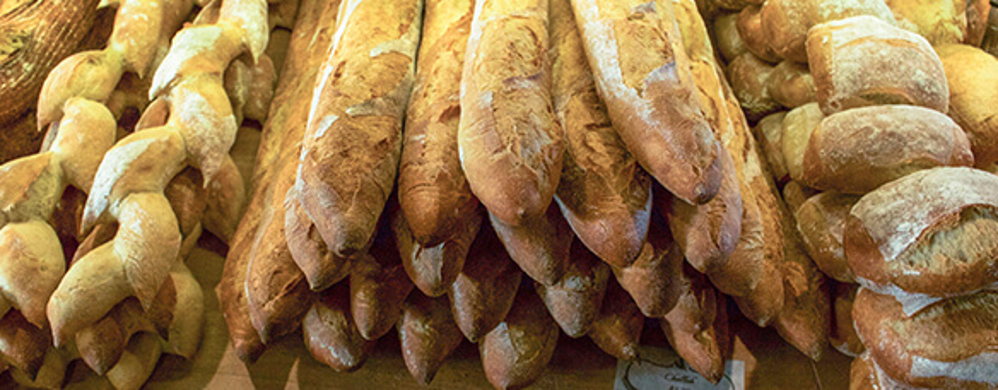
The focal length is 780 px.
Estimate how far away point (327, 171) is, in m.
0.547
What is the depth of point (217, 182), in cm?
72.0
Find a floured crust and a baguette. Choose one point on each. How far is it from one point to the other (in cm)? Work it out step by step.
Floured crust: at (880, 147), depth ≈ 59.6 cm
Baguette: at (275, 271), depth ≈ 59.6 cm
Difference in the image plane ≈ 47.5 cm
Depth difference = 59.6 - 59.6 = 0.0 cm
Straight-line distance = √(difference in the image plane² + depth difference²) = √(47.5² + 0.0²) = 47.5 cm
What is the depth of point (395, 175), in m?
0.580
